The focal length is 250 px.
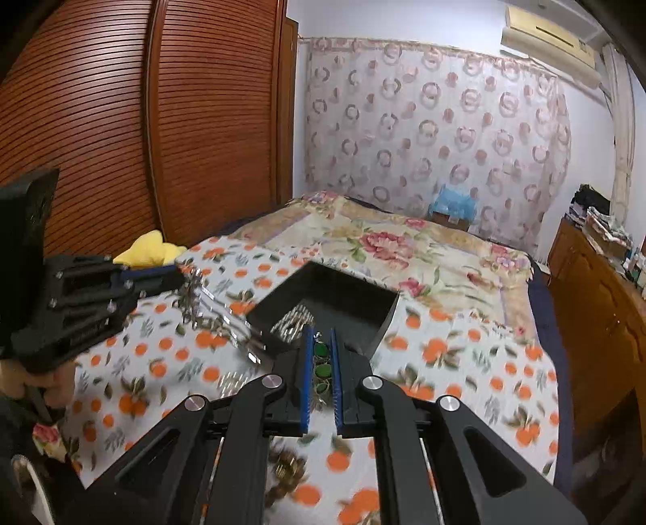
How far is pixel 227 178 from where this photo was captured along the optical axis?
1039mm

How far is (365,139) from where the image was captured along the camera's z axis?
1.858 m

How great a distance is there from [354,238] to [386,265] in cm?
25.3

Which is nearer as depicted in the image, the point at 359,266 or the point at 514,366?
the point at 514,366

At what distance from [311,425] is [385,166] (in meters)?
2.057

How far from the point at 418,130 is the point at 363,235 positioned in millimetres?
1172

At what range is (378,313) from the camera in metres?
0.304

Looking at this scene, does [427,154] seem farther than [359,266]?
Yes

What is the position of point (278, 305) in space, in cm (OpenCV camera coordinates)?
(-5.2, 4.0, 29.7)

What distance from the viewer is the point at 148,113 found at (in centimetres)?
56.5

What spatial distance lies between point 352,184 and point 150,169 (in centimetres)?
173.1

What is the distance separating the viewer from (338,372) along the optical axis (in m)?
0.087

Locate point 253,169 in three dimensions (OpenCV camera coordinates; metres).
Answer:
(-0.348, -0.529, 1.166)

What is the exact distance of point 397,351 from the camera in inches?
11.09

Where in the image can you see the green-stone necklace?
(322, 370)

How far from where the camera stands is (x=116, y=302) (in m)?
0.118

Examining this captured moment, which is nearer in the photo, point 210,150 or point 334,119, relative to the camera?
point 210,150

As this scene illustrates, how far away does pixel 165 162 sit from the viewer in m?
0.718
